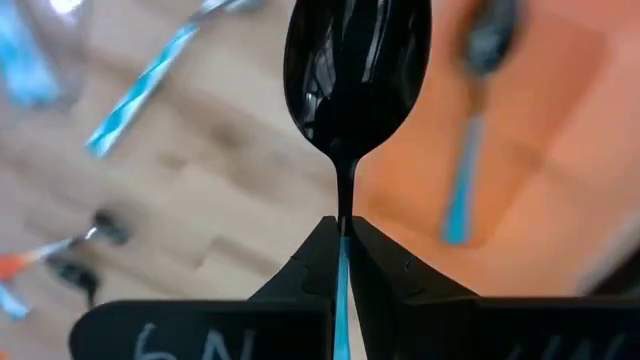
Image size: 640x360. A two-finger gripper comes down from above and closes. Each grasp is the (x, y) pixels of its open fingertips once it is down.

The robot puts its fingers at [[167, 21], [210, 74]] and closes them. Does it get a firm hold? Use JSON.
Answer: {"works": false, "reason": "misses"}

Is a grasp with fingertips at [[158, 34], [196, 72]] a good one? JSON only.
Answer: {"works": false, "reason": "misses"}

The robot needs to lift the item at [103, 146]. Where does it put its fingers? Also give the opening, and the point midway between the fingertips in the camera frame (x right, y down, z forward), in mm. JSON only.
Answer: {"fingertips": [[114, 91], [150, 126]], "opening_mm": 34, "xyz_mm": [-135, -49, 236]}

